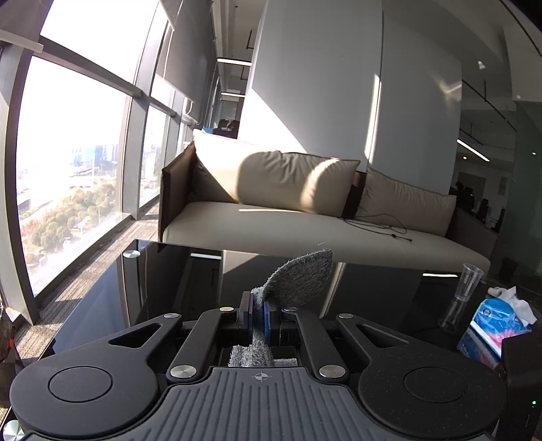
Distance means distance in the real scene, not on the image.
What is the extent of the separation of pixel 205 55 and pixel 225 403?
4879 millimetres

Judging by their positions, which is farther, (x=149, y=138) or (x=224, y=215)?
(x=149, y=138)

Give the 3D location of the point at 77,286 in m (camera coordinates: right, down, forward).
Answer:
(-0.954, 0.253, 1.062)

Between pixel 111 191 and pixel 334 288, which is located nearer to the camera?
pixel 334 288

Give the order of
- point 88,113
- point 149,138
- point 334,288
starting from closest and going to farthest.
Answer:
point 334,288 → point 88,113 → point 149,138

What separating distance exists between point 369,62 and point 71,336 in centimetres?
217.7

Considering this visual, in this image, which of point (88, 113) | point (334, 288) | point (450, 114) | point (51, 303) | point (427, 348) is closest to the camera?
point (427, 348)

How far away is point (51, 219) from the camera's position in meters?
1.024

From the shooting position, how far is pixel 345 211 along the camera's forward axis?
1666mm

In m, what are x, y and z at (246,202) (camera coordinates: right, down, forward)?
(-0.068, -0.191, 1.371)

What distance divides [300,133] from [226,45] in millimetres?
4695

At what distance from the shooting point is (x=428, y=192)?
1619 millimetres

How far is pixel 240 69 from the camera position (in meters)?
5.066

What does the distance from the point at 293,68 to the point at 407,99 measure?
0.960 metres

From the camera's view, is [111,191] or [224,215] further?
[111,191]

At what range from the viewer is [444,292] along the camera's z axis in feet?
1.848

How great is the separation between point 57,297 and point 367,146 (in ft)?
7.090

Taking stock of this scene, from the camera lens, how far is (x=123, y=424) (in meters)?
0.038

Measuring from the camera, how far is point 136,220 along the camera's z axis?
2.136 meters

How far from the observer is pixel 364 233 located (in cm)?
116.0

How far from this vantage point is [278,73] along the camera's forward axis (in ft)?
4.777

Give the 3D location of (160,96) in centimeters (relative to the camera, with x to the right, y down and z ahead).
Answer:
(-111.5, -158.6, 236.6)

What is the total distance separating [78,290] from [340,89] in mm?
2056
